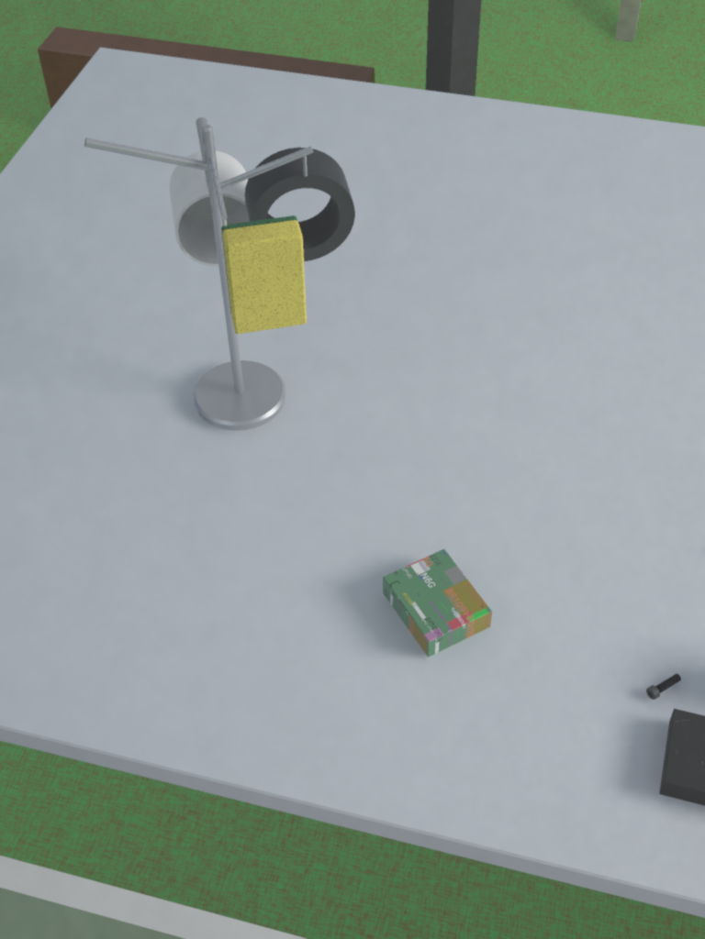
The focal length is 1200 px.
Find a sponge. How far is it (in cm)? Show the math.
Position in the image: (265, 273)
Opposite edges: (226, 279), (303, 270)
Size in pixels = √((303 - 226)² + (279 - 270)²) = 78 px
Physical size ≈ 7.0 cm
Distance = focal length · physical size / size in pixels = 1200 · 7.0 / 78 = 107.7 cm
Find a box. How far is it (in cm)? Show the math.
Position in the image: (436, 602)
Opposite edges: (411, 564), (463, 639)
Size in pixels = √((463 - 411)² + (639 - 564)²) = 91 px
Physical size ≈ 9.2 cm
Distance = focal length · physical size / size in pixels = 1200 · 9.2 / 91 = 121.3 cm
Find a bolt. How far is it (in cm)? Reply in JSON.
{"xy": [662, 687], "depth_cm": 112.2}
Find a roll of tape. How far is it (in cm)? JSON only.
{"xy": [318, 177], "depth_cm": 119.0}
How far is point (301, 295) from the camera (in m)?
1.110
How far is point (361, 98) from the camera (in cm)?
181.3
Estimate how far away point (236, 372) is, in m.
1.356
